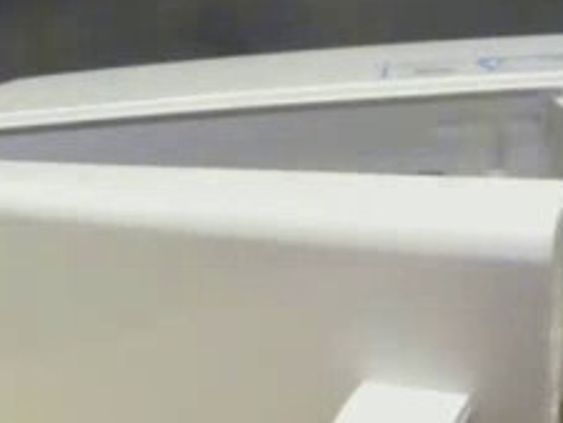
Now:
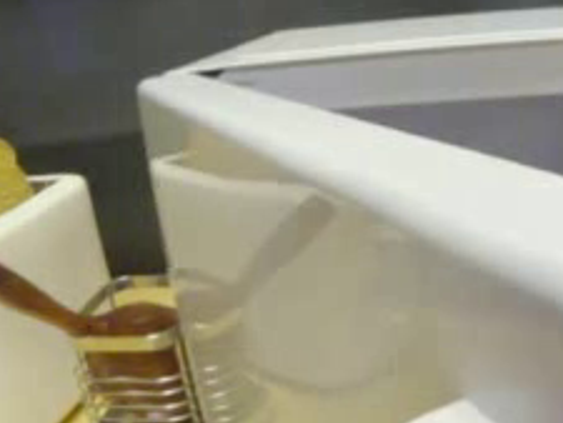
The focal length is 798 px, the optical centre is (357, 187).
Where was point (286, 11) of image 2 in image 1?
[48, 53]
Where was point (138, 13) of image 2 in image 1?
out of view
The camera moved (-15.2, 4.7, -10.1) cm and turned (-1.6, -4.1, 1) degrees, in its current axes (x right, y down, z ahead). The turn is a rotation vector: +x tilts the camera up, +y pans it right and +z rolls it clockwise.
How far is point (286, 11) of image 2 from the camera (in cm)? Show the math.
In image 1: (48, 53)
Lens distortion: too large to triangulate
Depth ≈ 76.4 cm
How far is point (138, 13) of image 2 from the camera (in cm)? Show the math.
In image 1: out of view, so can't triangulate
Depth ≈ 75.5 cm
